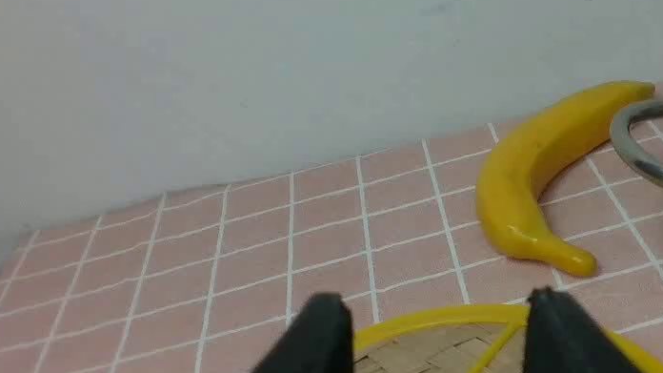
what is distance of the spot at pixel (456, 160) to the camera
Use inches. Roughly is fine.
about 21 in

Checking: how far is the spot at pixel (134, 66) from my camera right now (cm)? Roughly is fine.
about 56 cm

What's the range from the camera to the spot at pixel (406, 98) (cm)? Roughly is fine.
about 57 cm

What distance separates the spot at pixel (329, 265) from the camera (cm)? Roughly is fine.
about 47 cm

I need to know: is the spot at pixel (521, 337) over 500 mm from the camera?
no

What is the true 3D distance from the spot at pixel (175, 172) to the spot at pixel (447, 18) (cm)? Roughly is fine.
about 21 cm

